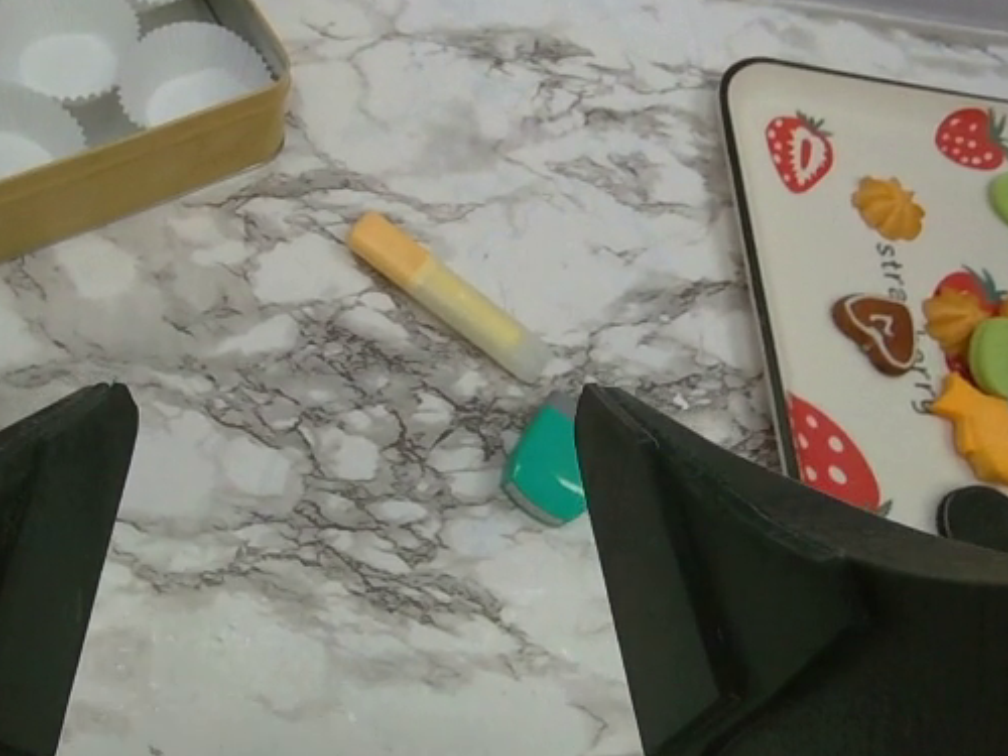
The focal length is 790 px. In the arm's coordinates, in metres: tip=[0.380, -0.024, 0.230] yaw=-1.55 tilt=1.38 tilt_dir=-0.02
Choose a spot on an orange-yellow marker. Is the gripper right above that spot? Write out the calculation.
Orange-yellow marker: at (442, 293)
Going straight down, the gripper lands at: (285, 590)
Offset right in the image: about 0.068 m
Offset up in the image: about 0.138 m
Image right, in the arm's axes = (cos(yaw), sin(yaw)) = (cos(-1.55), sin(-1.55)) = (0.021, -1.000)
Image up, in the arm's axes = (-sin(yaw), cos(yaw)) = (1.000, 0.021)
Move = offset right * image right + offset up * image up = 0.068 * (0.021, -1.000) + 0.138 * (1.000, 0.021) = (0.139, -0.065) m
New position = tip + move = (0.380, -0.024) + (0.139, -0.065) = (0.519, -0.089) m
Length of the move = sqrt(0.139^2 + (-0.065)^2) = 0.153 m
Lined up (within 0.02 m)? 0.153 >= 0.02, so no
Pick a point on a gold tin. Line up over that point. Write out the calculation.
Gold tin: at (99, 184)
Going straight down, the gripper lands at: (285, 590)
Offset right in the image: about -0.098 m
Offset up in the image: about 0.169 m
Image right, in the arm's axes = (cos(yaw), sin(yaw)) = (cos(-1.55), sin(-1.55)) = (0.021, -1.000)
Image up, in the arm's axes = (-sin(yaw), cos(yaw)) = (1.000, 0.021)
Move = offset right * image right + offset up * image up = -0.098 * (0.021, -1.000) + 0.169 * (1.000, 0.021) = (0.167, 0.102) m
New position = tip + move = (0.380, -0.024) + (0.167, 0.102) = (0.547, 0.078) m
Length of the move = sqrt(0.167^2 + 0.102^2) = 0.196 m
Lined up before the move (within 0.02 m)? 0.196 >= 0.02, so no
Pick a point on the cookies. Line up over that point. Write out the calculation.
Cookies: at (998, 357)
Going straight down, the gripper lands at: (285, 590)
Offset right in the image: about 0.382 m
Offset up in the image: about 0.125 m
Image right, in the arm's axes = (cos(yaw), sin(yaw)) = (cos(-1.55), sin(-1.55)) = (0.021, -1.000)
Image up, in the arm's axes = (-sin(yaw), cos(yaw)) = (1.000, 0.021)
Move = offset right * image right + offset up * image up = 0.382 * (0.021, -1.000) + 0.125 * (1.000, 0.021) = (0.133, -0.379) m
New position = tip + move = (0.380, -0.024) + (0.133, -0.379) = (0.513, -0.403) m
Length of the move = sqrt(0.133^2 + (-0.379)^2) = 0.402 m
Lined up before the move (within 0.02 m)? 0.402 >= 0.02, so no
